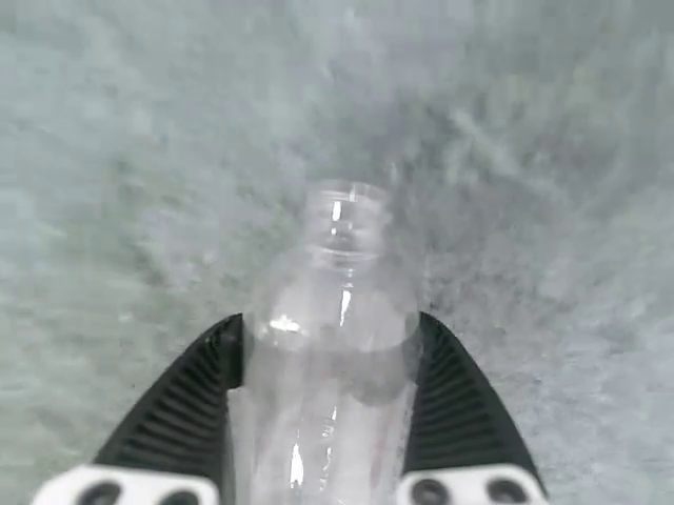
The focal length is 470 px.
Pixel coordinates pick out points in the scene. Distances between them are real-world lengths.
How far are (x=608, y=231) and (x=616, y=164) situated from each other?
0.02m

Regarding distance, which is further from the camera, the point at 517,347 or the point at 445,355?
the point at 517,347

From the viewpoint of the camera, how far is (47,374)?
16.3 cm

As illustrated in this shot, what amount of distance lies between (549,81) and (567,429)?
0.410 feet

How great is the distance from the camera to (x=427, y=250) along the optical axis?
151mm

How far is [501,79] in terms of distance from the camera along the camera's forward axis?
0.13m

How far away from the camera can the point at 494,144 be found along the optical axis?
138 mm

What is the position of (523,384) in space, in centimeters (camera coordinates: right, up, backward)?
(6.3, -4.7, -17.0)

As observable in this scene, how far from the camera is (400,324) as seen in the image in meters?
0.14

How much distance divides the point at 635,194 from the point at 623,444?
99 mm

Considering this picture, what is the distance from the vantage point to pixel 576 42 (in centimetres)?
12.8

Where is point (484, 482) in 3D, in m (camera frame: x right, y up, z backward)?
(0.023, -0.038, -0.079)

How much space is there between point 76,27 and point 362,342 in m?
0.12

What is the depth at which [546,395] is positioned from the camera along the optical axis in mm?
172

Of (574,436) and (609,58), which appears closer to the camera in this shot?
(609,58)

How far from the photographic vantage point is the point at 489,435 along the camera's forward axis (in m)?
0.09

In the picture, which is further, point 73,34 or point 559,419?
point 559,419

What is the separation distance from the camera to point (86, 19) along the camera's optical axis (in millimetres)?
125

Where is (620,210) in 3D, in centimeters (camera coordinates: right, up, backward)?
(8.4, 1.3, -14.6)

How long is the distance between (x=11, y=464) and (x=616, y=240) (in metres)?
0.23

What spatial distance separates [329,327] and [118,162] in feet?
0.26
